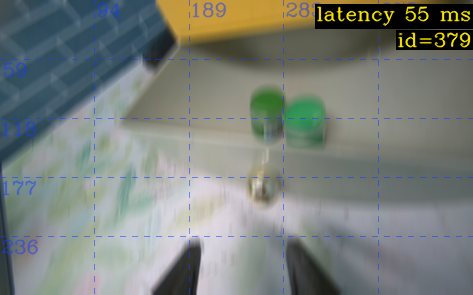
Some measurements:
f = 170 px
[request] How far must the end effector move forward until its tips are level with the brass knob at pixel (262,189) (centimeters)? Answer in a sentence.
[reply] Only counting the approach direction, the brass knob at pixel (262,189) is forward of the fingertip plane by 1.9 centimeters.
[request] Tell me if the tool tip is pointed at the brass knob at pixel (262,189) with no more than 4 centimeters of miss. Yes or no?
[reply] Yes.
